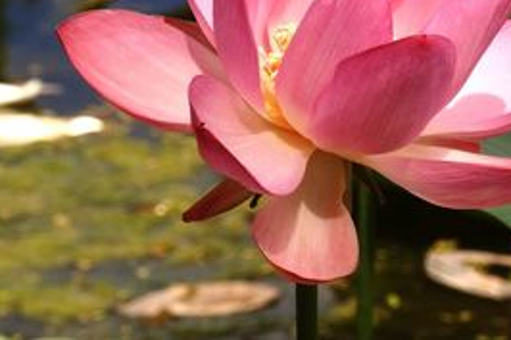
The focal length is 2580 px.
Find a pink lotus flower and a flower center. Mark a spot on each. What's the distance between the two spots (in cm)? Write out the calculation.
Pink lotus flower: pixel (339, 52), depth ≈ 89.8 cm
Flower center: pixel (271, 70), depth ≈ 95.9 cm
Gap across the image ≈ 2.8 cm
Depth gap = 95.9 − 89.8 = 6.1 cm
Total distance = √(gap across the image² + depth gap²) = √(2.8² + 6.1²) = 6.7 cm
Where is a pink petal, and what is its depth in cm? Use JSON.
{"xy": [469, 175], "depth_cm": 87.7}
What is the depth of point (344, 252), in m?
0.892
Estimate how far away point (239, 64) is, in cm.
89.3
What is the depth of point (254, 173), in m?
0.867
